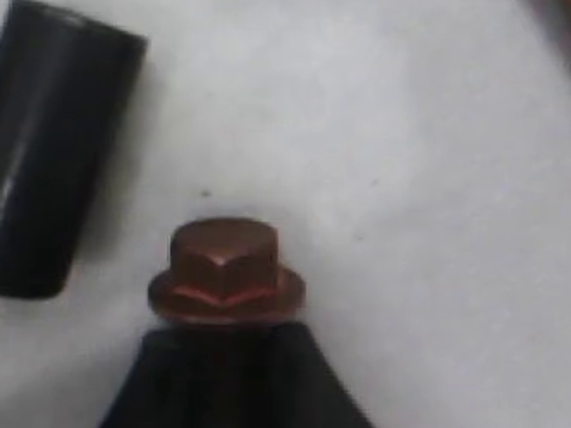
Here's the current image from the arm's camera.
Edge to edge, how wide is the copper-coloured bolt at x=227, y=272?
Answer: ~0.017 metres
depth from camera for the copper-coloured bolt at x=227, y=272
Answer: ~0.100 metres
